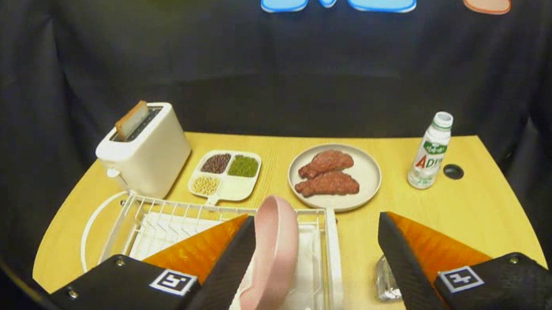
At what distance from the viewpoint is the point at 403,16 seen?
44.0cm

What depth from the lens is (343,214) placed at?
49.5 cm

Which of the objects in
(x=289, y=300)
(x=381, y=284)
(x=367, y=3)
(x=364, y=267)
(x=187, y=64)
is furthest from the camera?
(x=187, y=64)

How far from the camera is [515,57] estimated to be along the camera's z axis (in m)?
0.42

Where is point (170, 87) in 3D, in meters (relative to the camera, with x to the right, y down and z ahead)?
(-0.321, -0.214, 0.704)

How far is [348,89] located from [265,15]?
29.4cm

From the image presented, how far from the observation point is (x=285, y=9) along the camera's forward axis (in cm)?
49.8

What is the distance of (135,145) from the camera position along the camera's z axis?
0.47 m

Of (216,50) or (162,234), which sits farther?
(216,50)

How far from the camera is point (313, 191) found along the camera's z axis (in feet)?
1.73

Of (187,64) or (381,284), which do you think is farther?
(187,64)

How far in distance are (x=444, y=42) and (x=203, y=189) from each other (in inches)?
27.06

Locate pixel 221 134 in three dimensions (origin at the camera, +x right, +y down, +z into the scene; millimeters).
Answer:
(-166, -65, 766)

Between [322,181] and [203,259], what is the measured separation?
45.2 cm

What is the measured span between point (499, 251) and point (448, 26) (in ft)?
1.92

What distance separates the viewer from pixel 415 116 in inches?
24.37

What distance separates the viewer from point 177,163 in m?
0.63
